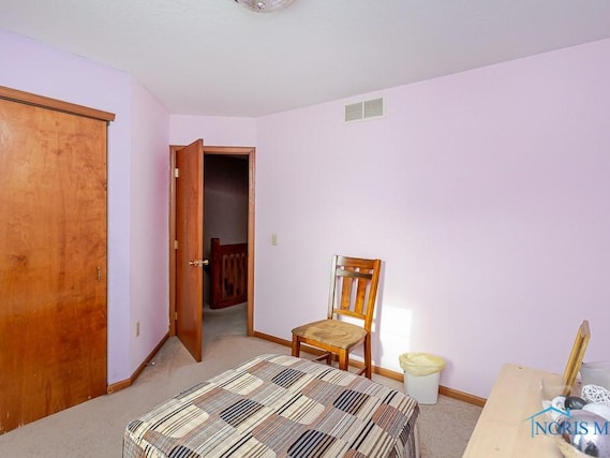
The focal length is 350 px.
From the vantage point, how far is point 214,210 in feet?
17.2

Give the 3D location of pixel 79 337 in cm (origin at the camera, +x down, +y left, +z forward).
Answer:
(74, 153, 234)

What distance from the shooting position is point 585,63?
206 cm

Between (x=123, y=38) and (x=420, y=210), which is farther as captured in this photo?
(x=420, y=210)

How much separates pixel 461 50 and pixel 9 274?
3.03m

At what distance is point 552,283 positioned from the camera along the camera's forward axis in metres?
2.18

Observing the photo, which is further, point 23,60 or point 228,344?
point 228,344

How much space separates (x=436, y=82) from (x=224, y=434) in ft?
8.46

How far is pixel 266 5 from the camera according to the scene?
5.35 ft

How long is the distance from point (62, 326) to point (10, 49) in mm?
1696

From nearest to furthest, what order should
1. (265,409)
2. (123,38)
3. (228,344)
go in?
(265,409) < (123,38) < (228,344)

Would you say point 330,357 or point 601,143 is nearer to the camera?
point 601,143

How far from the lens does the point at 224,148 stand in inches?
140

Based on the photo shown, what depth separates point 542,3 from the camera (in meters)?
1.67

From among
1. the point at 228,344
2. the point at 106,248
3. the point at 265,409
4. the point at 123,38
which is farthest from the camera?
the point at 228,344

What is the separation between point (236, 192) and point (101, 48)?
338 cm

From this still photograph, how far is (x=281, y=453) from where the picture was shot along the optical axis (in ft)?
3.70

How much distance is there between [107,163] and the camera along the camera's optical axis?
245cm

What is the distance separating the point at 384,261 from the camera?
2847 millimetres

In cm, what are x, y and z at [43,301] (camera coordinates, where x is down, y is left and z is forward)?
(46, 165, 216)

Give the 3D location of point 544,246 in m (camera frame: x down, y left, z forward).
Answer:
(0.11, -1.51, 2.20)

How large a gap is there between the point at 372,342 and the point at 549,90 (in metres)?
2.18

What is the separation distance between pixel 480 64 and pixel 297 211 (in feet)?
6.12
